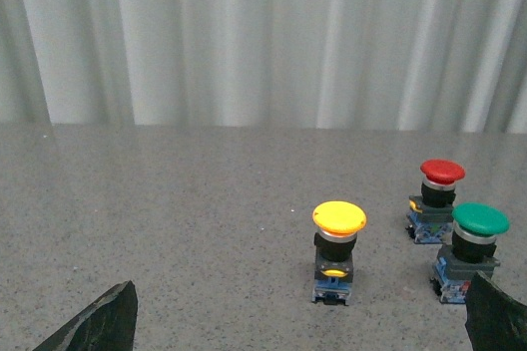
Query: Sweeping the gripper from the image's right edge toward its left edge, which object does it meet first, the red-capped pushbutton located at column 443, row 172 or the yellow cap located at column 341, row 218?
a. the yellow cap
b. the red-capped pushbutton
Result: b
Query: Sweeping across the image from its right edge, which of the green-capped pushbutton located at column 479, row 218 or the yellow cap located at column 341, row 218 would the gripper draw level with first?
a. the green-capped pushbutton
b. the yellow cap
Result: a
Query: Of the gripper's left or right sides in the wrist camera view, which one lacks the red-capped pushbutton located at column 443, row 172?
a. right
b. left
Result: b
